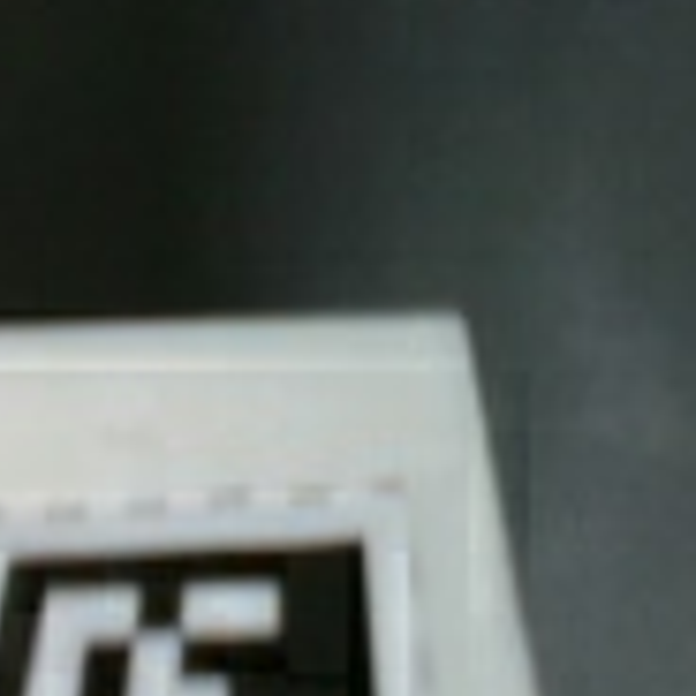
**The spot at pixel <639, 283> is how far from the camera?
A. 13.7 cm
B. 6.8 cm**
A. 13.7 cm

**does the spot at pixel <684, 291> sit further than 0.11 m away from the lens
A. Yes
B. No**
A. Yes

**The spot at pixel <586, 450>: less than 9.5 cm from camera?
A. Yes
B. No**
B. No

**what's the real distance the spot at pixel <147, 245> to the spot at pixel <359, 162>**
2.4 cm

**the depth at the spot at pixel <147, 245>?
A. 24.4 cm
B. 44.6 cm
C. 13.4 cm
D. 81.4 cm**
C. 13.4 cm

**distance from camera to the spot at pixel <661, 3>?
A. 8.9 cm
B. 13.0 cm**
B. 13.0 cm

